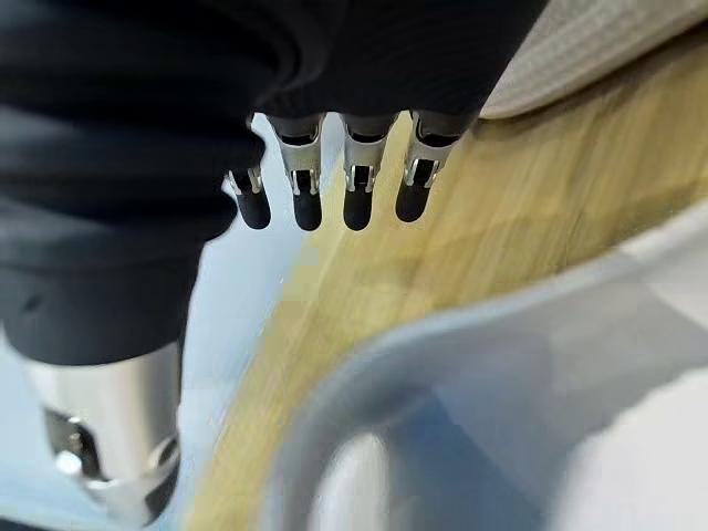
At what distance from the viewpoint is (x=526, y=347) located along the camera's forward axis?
0.162 meters

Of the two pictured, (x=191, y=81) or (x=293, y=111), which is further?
(x=293, y=111)

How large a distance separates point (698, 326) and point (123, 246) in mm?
178

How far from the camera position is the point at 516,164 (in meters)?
0.204

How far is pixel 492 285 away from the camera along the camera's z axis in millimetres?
186

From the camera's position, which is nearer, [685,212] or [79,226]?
[79,226]

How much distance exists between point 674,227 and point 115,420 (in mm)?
185

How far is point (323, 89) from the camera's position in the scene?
0.232 ft

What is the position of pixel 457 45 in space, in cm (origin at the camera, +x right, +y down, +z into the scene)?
(2.2, -4.3, 6.4)

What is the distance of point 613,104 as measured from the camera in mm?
174

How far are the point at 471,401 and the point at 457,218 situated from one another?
0.113 meters

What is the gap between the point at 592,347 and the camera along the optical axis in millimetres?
146

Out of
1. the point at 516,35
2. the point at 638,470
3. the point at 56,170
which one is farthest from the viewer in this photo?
the point at 638,470

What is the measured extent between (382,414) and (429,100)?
0.527 ft

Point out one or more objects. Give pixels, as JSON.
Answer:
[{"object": "grey slipper", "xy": [498, 420]}, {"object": "wooden shelf", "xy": [487, 237]}]

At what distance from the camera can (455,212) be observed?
0.227 metres

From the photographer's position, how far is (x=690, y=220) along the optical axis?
127 millimetres

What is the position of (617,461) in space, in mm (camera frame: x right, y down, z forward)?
(103, 66, 127)
